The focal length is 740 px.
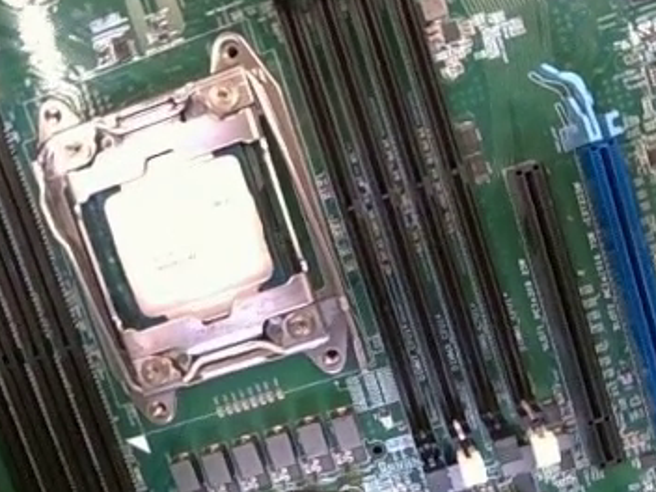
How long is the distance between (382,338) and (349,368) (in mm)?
15

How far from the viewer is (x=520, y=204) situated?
0.209m

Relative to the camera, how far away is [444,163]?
21.1 cm

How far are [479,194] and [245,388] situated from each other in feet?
0.294

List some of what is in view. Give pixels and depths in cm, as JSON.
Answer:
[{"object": "cpu", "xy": [191, 235], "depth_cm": 21.1}]

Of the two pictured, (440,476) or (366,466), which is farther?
(366,466)

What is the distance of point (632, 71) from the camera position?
0.214 m

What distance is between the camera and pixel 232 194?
21.0 cm

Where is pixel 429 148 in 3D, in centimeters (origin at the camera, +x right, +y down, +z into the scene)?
(2.8, -2.7, 21.5)

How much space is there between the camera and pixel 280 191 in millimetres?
210

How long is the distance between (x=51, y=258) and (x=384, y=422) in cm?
11.4

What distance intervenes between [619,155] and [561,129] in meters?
0.018

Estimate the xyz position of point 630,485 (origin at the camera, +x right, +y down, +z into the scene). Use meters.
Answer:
(0.091, 0.072, 0.222)

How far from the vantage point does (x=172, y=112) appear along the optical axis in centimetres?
21.1

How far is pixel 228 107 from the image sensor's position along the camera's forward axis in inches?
8.24

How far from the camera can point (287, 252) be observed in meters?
0.214
